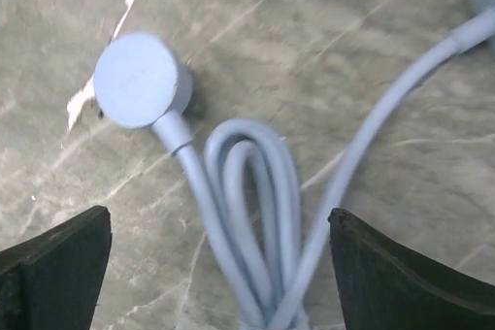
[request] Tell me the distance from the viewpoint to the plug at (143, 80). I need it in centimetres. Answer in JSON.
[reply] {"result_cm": 16}
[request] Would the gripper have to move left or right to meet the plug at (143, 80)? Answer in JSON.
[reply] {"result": "left"}
